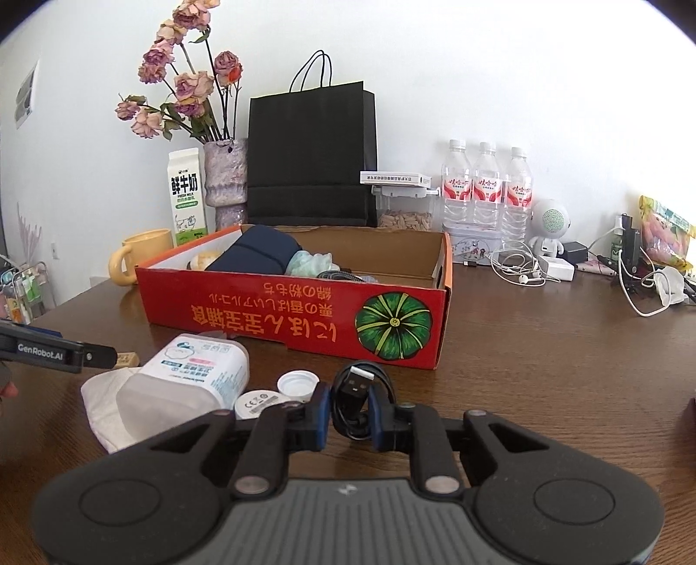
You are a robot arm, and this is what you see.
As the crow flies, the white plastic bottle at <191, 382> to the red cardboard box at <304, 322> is 12.0 centimetres.
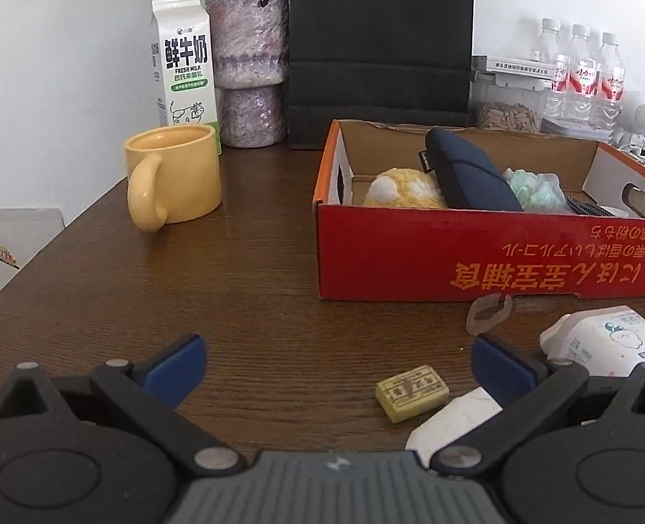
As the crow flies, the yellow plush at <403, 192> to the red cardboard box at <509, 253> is 8.7 centimetres.
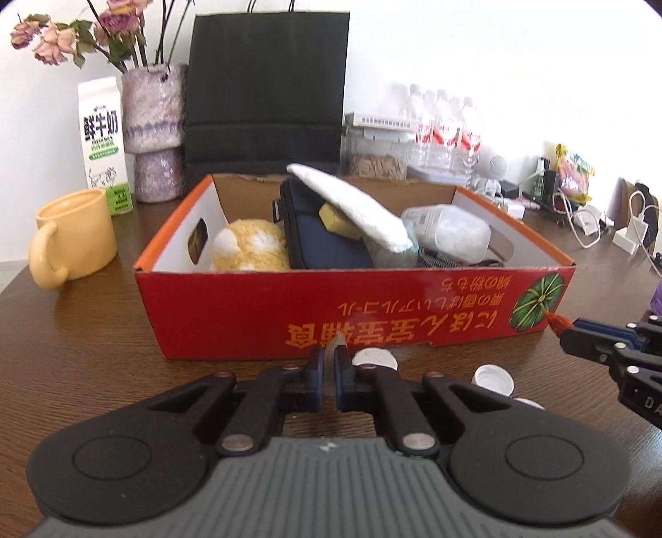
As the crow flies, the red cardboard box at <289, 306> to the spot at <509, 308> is 16.4 centimetres.
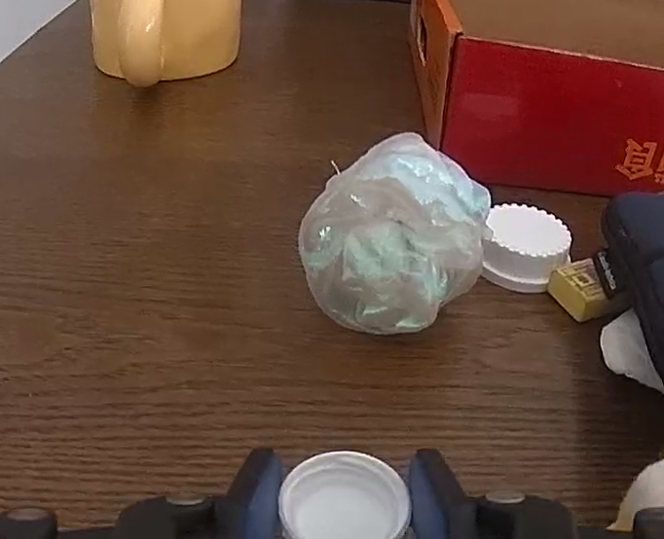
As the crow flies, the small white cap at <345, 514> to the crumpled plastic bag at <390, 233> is 10.8 centimetres.
